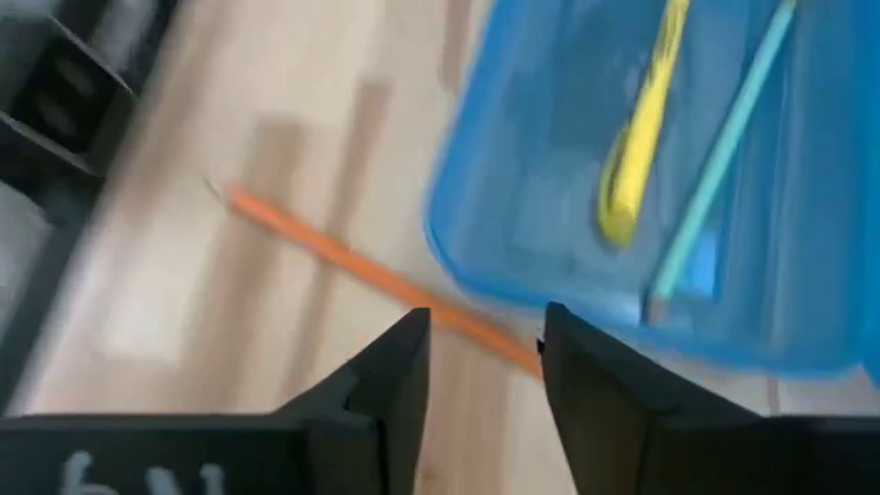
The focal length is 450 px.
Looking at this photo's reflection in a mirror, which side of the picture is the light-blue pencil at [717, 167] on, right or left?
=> Left
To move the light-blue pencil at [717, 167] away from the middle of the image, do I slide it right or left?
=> Right
